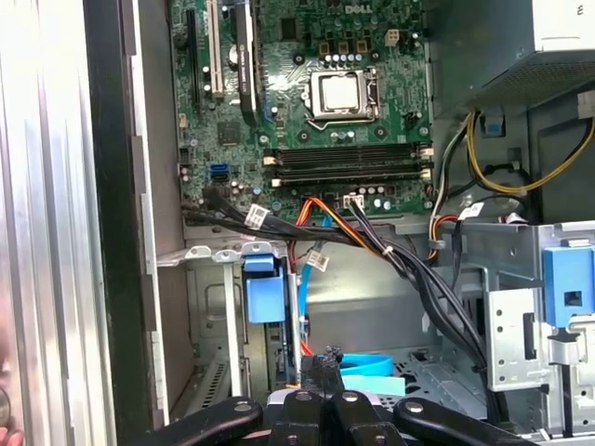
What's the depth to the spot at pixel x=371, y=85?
Roughly 36 cm from the viewpoint.
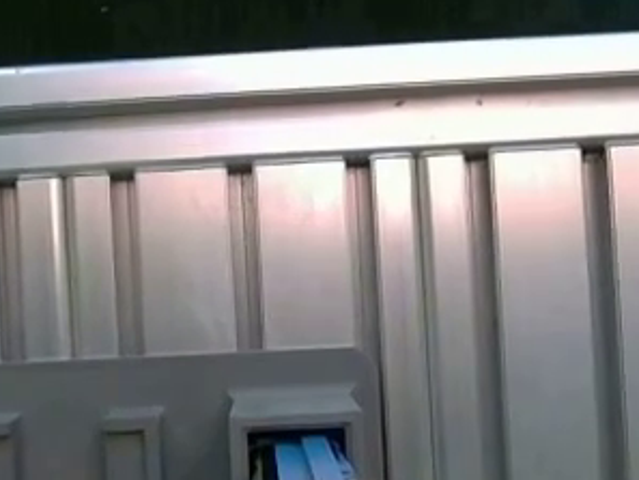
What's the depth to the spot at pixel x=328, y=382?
Roughly 28 cm from the viewpoint.
